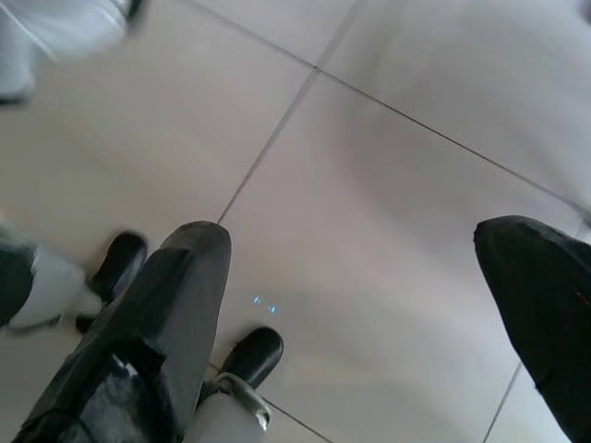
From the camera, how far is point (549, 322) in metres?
0.073

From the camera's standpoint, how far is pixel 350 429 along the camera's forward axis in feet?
1.818

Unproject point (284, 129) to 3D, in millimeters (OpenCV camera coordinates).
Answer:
(-17, -155, 660)

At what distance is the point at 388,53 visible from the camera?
0.713 meters

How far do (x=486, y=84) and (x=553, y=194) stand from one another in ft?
0.838

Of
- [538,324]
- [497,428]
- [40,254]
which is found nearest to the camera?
[538,324]

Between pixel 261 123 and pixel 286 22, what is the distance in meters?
0.210

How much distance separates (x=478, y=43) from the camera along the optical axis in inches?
29.71

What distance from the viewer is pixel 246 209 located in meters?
0.631

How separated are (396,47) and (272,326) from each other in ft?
1.872

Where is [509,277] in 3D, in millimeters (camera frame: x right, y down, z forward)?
(49, 14, 84)

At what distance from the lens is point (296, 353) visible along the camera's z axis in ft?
1.881

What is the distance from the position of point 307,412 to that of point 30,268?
1.381 feet

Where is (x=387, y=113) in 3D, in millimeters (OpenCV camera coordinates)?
(171, -192, 683)

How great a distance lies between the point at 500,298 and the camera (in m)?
0.093

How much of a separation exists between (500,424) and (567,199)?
15.06 inches

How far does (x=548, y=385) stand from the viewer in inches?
2.86

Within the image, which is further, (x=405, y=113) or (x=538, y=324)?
(x=405, y=113)

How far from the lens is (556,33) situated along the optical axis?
2.529 ft

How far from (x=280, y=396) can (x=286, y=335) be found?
0.089 m

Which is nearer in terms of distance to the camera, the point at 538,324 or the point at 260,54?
the point at 538,324

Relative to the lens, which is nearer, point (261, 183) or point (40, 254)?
point (40, 254)

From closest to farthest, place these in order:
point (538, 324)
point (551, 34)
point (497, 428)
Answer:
1. point (538, 324)
2. point (497, 428)
3. point (551, 34)
